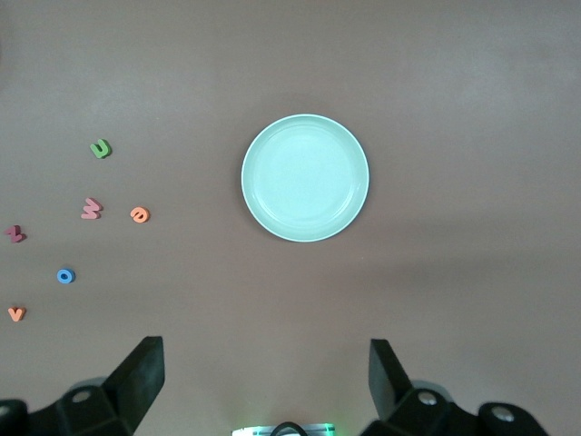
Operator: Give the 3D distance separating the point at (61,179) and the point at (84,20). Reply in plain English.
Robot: The distance is about 244 mm.
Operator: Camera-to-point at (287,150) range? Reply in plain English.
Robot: Depth: 551 mm.
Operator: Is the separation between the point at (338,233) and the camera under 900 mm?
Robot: Yes.
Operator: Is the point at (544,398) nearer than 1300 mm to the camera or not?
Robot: Yes.
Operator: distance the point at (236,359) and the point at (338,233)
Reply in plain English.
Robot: ~294 mm
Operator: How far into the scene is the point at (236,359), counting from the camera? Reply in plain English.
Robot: Approximately 635 mm.
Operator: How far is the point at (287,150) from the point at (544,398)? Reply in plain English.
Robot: Roughly 666 mm in a straight line.
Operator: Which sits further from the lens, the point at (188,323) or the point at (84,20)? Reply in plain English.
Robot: The more distant is the point at (188,323).
